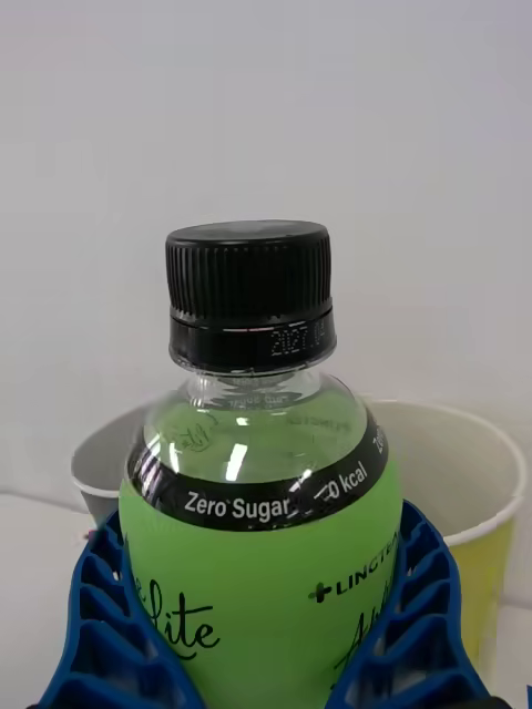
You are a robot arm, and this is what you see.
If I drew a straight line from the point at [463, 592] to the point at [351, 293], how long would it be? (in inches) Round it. Around 10 inches, point to point.
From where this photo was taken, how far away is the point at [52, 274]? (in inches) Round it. Approximately 22 inches.
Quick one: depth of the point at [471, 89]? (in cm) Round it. 33 centimetres.
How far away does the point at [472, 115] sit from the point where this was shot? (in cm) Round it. Looks like 34 centimetres.
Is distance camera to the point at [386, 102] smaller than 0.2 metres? No.
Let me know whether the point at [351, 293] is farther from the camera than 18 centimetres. Yes.
